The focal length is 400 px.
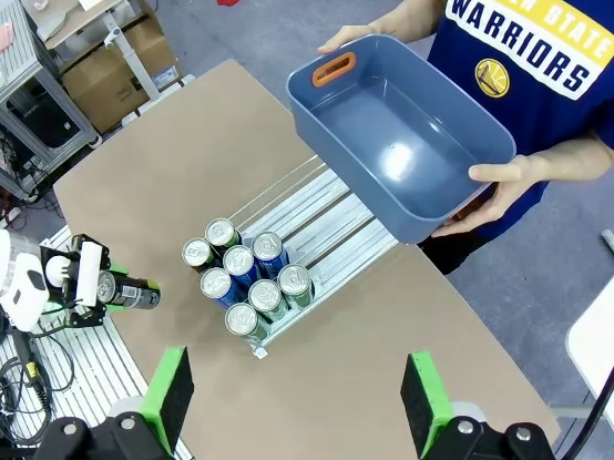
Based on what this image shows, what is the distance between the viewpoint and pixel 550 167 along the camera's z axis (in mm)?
488

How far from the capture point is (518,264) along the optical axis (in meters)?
1.655

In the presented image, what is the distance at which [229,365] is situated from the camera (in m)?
0.720

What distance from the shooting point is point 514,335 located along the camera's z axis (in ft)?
5.085

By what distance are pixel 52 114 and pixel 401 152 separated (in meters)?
2.090

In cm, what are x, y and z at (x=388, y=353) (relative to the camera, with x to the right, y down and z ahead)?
(15.3, 22.7, 70.7)

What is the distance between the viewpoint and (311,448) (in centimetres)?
65.3

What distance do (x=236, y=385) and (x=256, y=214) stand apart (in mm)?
349

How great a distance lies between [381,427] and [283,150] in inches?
24.18

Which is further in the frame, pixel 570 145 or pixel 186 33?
pixel 186 33

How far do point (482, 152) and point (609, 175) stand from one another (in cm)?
188.6

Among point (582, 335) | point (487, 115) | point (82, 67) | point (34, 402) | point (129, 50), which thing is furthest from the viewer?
point (82, 67)

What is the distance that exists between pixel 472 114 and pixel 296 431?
606mm

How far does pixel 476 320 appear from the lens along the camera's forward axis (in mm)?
716

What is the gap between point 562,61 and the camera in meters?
0.437

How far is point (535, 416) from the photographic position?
0.636m

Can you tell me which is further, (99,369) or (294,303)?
(99,369)

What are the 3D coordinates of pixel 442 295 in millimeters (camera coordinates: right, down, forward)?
(265, 125, 740)

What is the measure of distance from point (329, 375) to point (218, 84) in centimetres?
75.3

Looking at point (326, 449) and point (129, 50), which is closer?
point (326, 449)

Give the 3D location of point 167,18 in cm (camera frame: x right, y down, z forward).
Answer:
(-93.2, -146.0, 235.4)

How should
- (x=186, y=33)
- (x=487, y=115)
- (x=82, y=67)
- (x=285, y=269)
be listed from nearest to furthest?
(x=487, y=115) → (x=285, y=269) → (x=82, y=67) → (x=186, y=33)

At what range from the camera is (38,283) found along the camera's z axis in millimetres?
392
